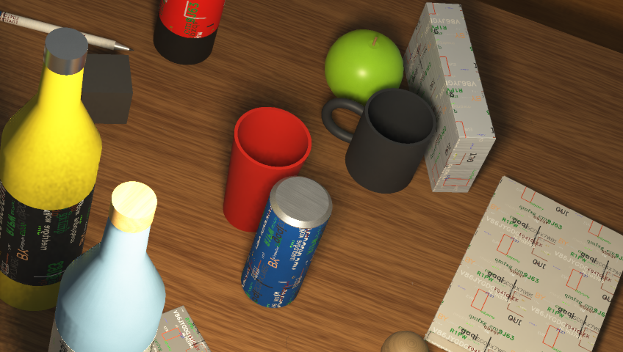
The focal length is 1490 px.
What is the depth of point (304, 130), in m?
1.300
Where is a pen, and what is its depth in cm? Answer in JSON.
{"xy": [50, 27], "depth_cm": 143.8}
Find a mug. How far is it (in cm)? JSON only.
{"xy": [377, 152], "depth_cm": 137.7}
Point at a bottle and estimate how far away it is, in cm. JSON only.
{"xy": [47, 178], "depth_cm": 111.2}
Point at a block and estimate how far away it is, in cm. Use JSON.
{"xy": [107, 88], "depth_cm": 136.1}
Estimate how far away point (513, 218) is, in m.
1.416
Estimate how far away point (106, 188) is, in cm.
135.1
